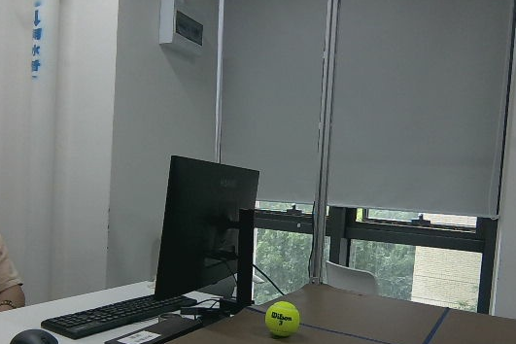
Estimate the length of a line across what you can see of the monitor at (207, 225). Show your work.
Actual size ≈ 31.2 cm
Edge pixels: (203, 287), (213, 163)
Size in pixels = √((213 − 203)² + (287 − 163)²) = 124 px
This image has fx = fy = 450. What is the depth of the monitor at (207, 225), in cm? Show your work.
Depth = focal length × actual size / size in pixels = 450 × 31.2 / 124 = 113.2 cm
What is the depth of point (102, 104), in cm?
224.9
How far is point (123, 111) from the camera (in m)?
2.285
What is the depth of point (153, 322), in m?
1.247
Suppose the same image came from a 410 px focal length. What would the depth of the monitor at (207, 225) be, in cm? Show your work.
Depth = focal length × actual size / size in pixels = 410 × 31.2 / 124 = 103.2 cm
